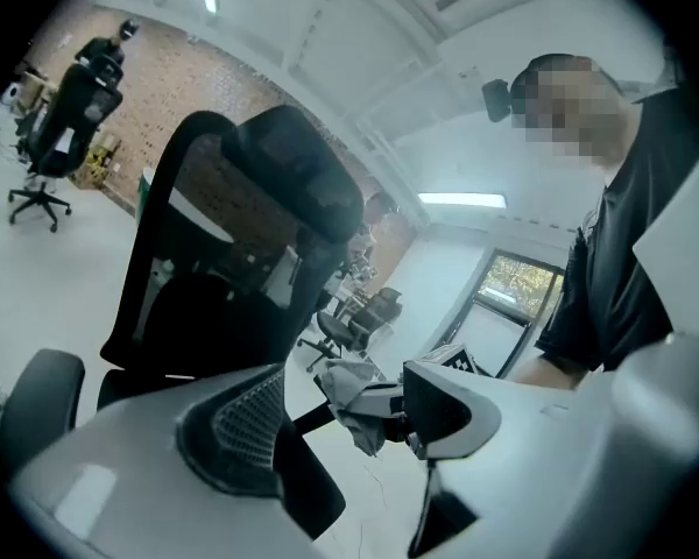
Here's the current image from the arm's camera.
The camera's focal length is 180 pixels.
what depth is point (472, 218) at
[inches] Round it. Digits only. 97
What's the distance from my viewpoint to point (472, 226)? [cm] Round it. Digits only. 255
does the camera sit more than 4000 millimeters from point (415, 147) no
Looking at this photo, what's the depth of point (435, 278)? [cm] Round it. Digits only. 267
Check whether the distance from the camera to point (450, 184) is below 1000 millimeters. no
